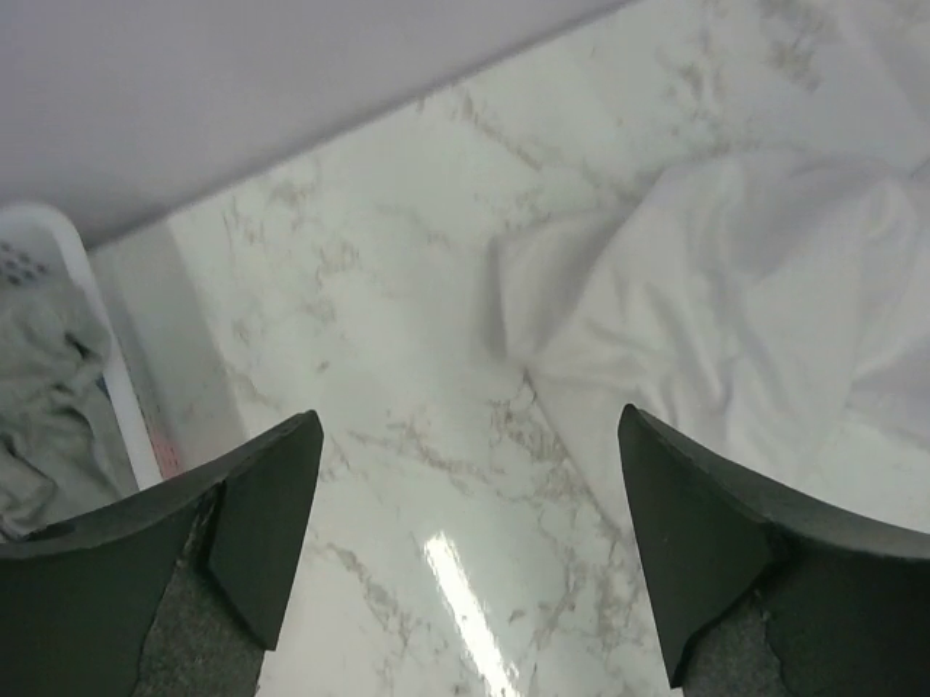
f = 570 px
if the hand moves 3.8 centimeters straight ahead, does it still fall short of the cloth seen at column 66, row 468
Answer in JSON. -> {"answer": true}
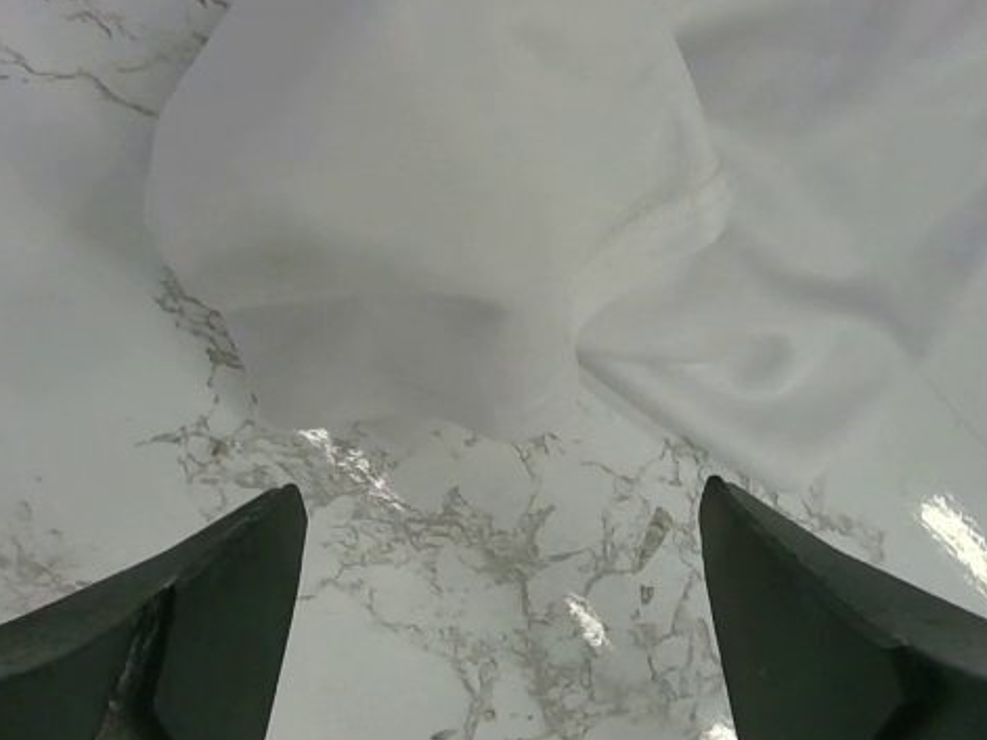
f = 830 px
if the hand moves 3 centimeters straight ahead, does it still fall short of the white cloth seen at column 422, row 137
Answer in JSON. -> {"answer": true}
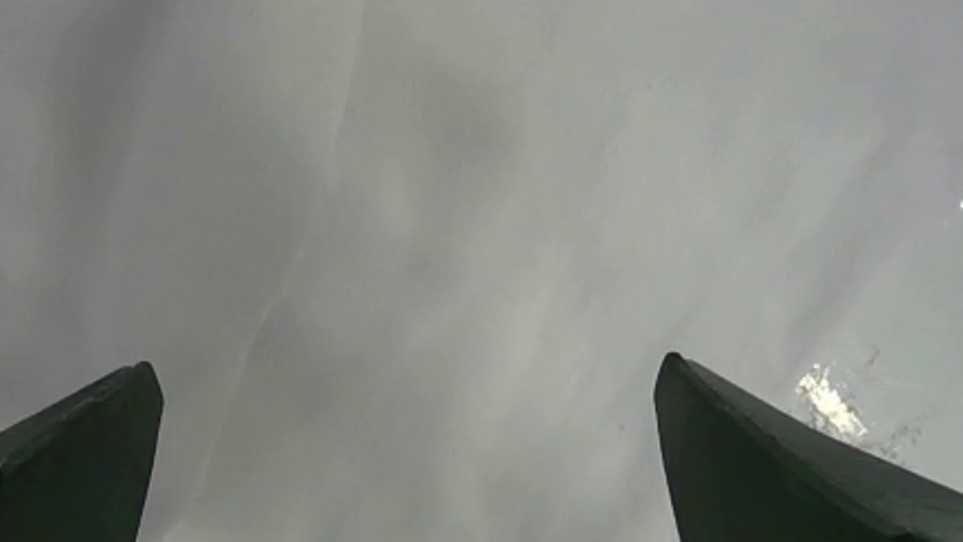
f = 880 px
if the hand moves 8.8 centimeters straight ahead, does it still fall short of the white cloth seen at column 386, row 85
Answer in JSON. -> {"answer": false}
